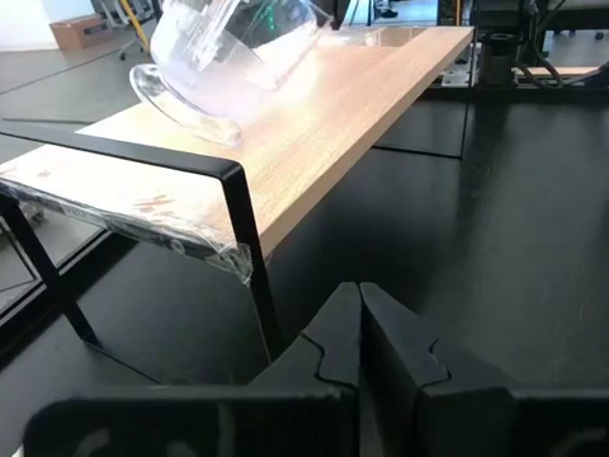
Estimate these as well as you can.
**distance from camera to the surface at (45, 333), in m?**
0.35 metres

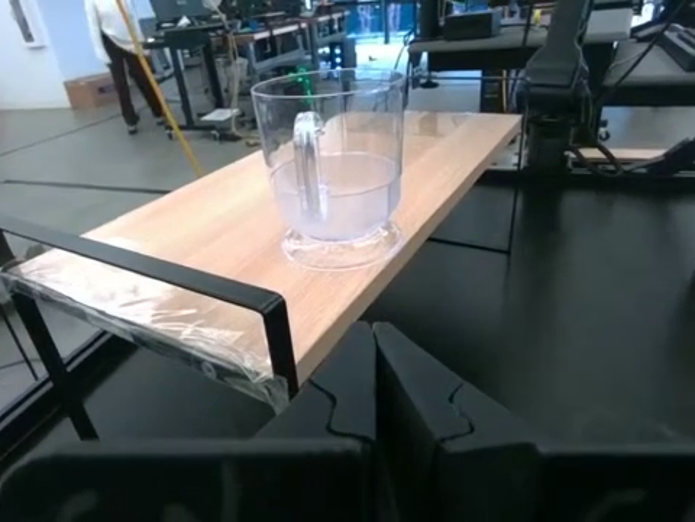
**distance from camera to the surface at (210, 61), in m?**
4.33 metres

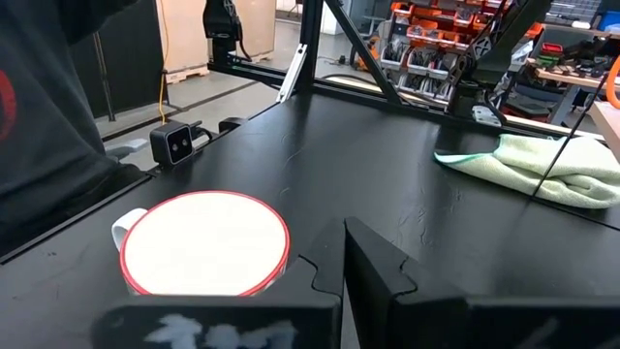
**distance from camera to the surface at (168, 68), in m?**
3.02 metres

